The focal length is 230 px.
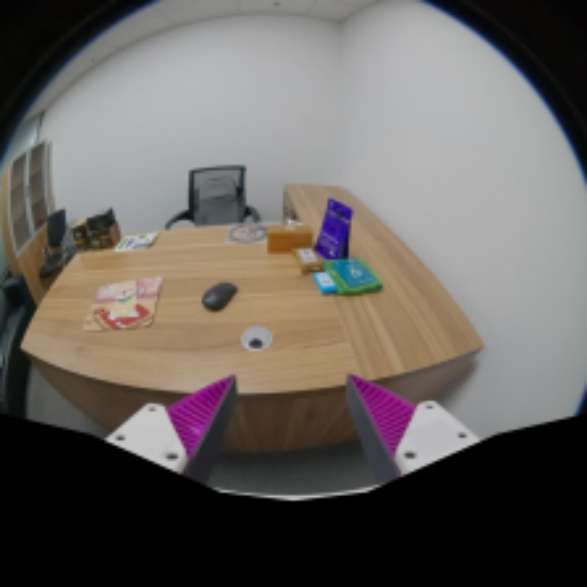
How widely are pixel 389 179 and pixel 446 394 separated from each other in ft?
3.634

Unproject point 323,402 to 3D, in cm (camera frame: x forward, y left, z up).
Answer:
(48.2, -6.8, -25.2)

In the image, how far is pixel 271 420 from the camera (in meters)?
0.528

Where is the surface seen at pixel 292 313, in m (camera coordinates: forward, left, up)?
(0.570, 0.004, -0.052)

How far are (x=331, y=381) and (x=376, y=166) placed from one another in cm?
126.0

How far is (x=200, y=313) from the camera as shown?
541 millimetres

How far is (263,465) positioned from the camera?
0.854 meters

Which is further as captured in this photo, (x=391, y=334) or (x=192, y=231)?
(x=192, y=231)

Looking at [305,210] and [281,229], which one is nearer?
[281,229]

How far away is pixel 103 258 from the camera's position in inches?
27.47

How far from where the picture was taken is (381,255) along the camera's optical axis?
843mm

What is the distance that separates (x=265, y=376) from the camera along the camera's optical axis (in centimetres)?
43.0

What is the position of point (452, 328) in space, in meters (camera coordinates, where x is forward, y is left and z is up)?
(0.569, -0.481, -0.111)

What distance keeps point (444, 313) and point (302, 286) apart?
1.526 ft

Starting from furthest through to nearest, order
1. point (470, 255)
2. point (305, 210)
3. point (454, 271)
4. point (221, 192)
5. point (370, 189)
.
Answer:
point (221, 192)
point (370, 189)
point (305, 210)
point (454, 271)
point (470, 255)

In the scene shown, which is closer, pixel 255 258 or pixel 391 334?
pixel 391 334

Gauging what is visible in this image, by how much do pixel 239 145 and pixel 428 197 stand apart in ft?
5.034

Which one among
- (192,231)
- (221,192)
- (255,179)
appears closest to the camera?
(192,231)

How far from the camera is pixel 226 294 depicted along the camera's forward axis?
22.52 inches

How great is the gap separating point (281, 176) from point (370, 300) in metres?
1.614

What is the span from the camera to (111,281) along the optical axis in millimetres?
595

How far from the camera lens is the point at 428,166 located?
0.738m

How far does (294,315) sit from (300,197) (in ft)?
3.174
